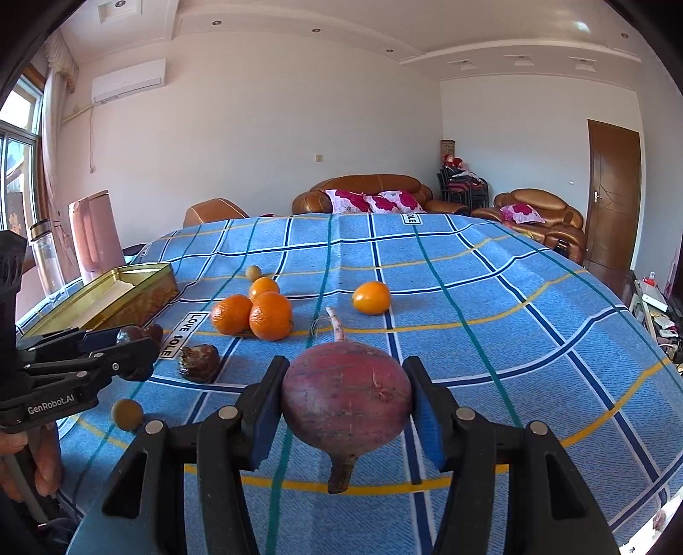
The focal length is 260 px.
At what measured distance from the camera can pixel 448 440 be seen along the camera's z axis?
62 millimetres

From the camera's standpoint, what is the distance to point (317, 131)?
2.63 m

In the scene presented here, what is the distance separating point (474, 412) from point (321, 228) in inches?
17.29

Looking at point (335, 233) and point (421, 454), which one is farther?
point (335, 233)

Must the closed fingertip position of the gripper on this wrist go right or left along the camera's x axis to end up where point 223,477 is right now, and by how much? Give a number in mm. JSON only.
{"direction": "left", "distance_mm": 29}

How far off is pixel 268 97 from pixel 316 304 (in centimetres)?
292.7

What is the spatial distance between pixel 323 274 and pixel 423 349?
0.21 metres

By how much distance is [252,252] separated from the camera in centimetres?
46.0

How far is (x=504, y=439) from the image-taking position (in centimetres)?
6.0

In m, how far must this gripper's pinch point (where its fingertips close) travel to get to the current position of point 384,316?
0.15

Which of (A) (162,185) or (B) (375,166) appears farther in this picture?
(B) (375,166)

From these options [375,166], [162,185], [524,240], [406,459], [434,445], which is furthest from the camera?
[375,166]

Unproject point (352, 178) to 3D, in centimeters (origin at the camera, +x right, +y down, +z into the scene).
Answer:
(9.1, -136.1, 288.7)

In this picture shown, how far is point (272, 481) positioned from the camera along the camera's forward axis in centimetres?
11.4

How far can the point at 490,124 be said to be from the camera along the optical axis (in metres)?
3.00

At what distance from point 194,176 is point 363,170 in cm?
207.7

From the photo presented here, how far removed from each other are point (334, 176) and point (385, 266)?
2.93 metres

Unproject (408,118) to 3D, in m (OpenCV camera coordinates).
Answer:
(0.965, -2.657, 3.252)

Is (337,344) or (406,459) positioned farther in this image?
(406,459)

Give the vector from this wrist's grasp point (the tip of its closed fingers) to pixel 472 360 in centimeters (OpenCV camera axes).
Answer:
(10.8, 2.0, 7.0)

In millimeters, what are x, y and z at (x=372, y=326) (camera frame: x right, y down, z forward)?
(28, 32, 259)

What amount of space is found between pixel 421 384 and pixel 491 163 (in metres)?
4.42

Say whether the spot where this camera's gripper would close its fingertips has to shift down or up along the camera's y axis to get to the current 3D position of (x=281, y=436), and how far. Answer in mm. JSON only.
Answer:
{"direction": "down", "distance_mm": 55}

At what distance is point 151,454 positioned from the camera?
46mm

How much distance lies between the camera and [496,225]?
1.358 feet

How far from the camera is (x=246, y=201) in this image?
2482mm

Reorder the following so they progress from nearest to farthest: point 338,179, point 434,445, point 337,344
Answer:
point 434,445 < point 337,344 < point 338,179
